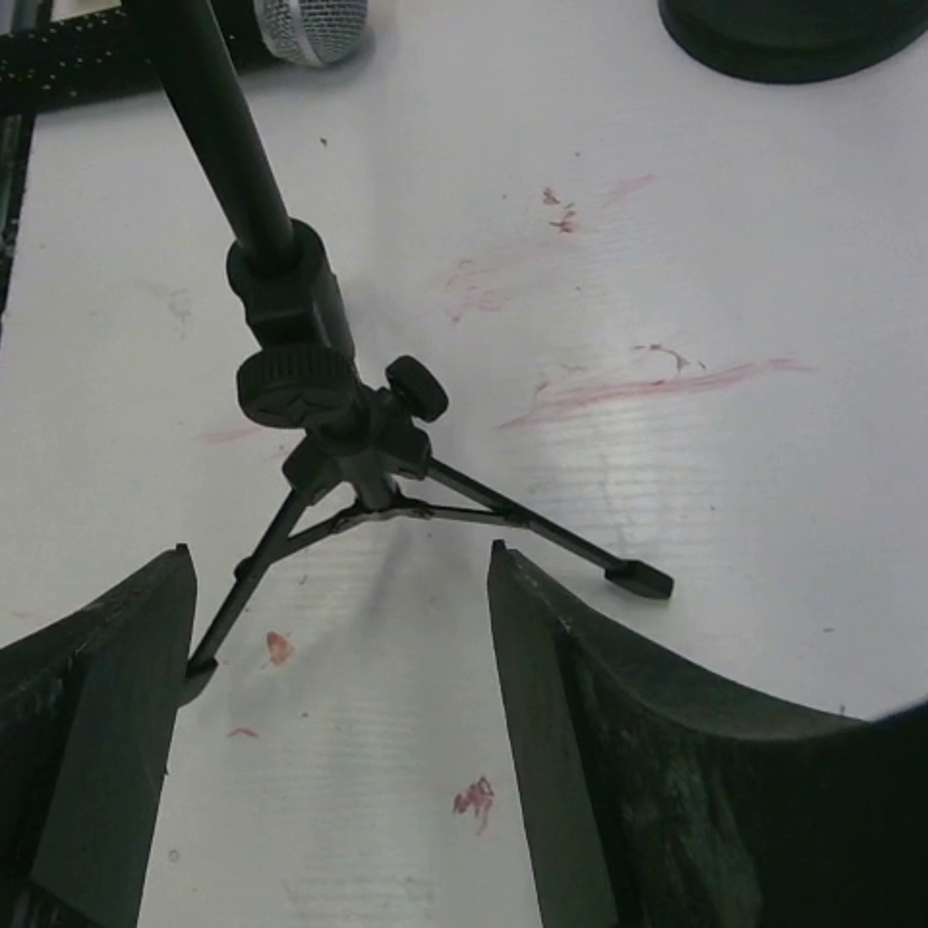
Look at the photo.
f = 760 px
Q1. I'm aiming for the microphone located at column 86, row 58: left or right from here?
A1. Confirmed: left.

Q2. how far forward must the claw go to be level with the microphone located at column 86, row 58
Give it in cm.
A2. 33.4 centimetres from the fingertips.

